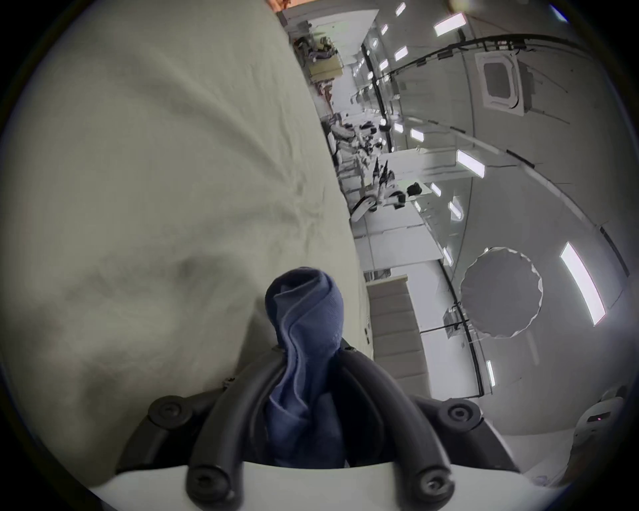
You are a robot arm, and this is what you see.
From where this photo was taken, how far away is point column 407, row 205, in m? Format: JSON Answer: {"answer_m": 4.163}
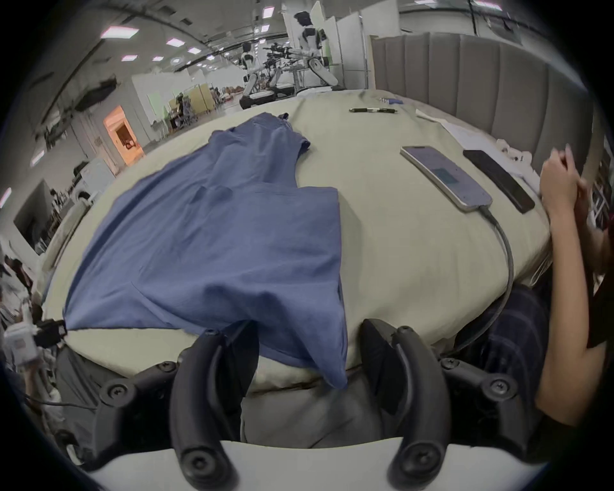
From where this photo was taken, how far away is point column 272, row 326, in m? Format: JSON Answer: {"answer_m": 0.114}
